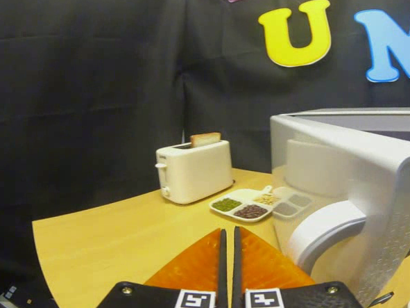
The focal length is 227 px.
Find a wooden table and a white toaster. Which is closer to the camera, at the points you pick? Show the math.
Wooden table: at (108, 242), depth: about 38.0 cm
White toaster: at (194, 170), depth: about 58.1 cm
Depths: 38.0 < 58.1
Closer: wooden table
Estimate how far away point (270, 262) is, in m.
0.100
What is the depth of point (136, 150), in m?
0.953
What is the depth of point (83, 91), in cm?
78.0
